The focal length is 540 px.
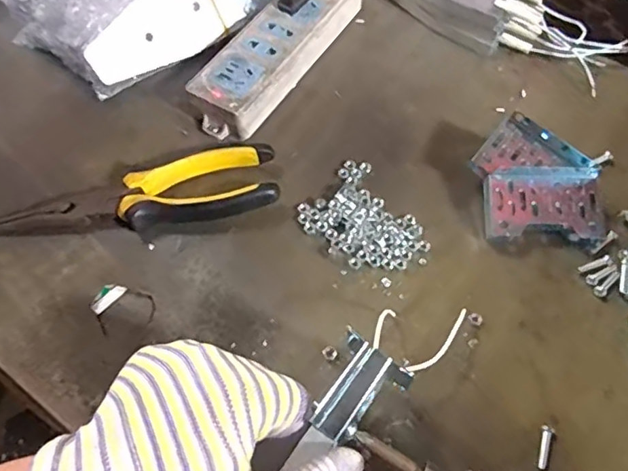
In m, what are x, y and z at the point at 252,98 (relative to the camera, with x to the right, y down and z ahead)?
(-0.044, -0.100, 0.393)

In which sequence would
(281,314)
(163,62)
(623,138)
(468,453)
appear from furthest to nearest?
(163,62) > (623,138) > (281,314) > (468,453)

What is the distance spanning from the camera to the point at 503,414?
316 millimetres

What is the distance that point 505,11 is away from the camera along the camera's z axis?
433 mm

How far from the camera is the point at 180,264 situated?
0.368m

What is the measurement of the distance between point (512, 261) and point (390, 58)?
0.206 metres

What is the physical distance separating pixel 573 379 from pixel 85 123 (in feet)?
1.291

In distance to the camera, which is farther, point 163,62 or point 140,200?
point 163,62

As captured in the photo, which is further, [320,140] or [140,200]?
[320,140]

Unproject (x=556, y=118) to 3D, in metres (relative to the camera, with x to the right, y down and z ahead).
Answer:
(0.192, -0.093, 0.413)

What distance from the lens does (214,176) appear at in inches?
15.66

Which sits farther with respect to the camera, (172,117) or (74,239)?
(172,117)

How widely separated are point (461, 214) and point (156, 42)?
27.5cm

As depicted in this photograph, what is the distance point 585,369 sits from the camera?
1.069ft

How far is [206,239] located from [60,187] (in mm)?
118

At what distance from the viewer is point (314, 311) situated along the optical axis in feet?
1.138

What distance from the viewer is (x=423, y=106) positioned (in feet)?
1.402

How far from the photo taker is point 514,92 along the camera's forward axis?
0.431 metres

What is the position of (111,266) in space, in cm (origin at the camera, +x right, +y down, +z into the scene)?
(-13.5, 2.0, 36.6)

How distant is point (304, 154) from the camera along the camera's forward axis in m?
0.408

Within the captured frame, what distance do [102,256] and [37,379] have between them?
0.085 meters

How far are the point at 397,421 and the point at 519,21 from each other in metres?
0.338

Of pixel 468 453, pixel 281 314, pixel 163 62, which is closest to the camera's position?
pixel 468 453
